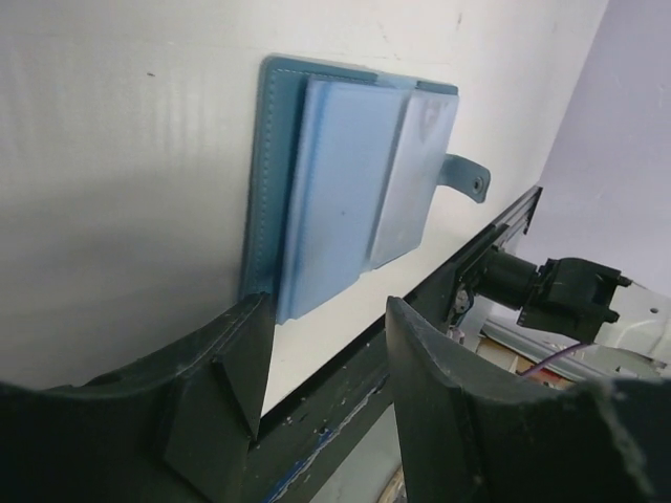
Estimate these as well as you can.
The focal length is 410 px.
Q: Would the blue bifold wallet remain out ahead of the end effector after it moves 3 centimeters forward? Answer yes or no.
A: Yes.
Q: How far must the arm move sideways so the gripper is aligned with the blue bifold wallet? I need it in centimeters.
A: Right by 0.8 centimeters.
